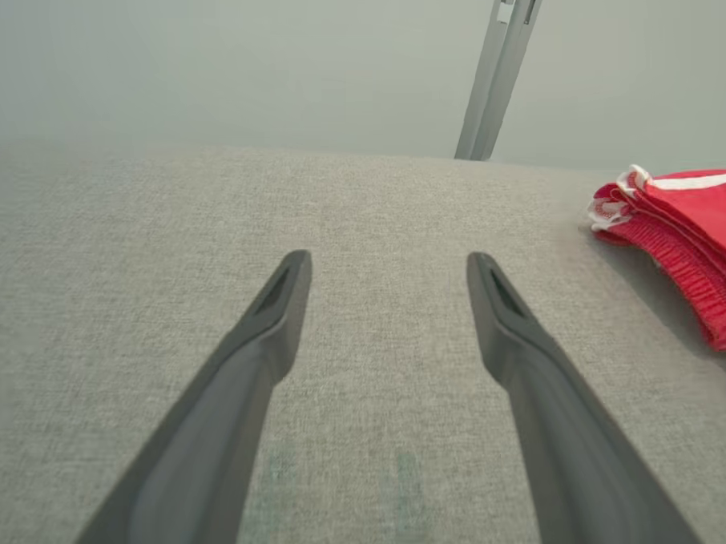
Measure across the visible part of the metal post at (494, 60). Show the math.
True size ≈ 7.2 cm
Edge pixels: (479, 57), (520, 67)
Size in the image = sqrt((520 - 479)^2 + (67 - 57)^2) = 42 px
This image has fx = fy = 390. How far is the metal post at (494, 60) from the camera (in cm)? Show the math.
Distance = focal length * true size / size in the image = 390 * 7.2 / 42 = 66.9 cm
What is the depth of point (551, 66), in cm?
64.0
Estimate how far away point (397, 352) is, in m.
0.19
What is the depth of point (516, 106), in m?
0.68
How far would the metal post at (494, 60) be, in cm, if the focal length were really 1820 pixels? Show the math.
Distance = focal length * true size / size in the image = 1820 * 7.2 / 42 = 312.0 cm
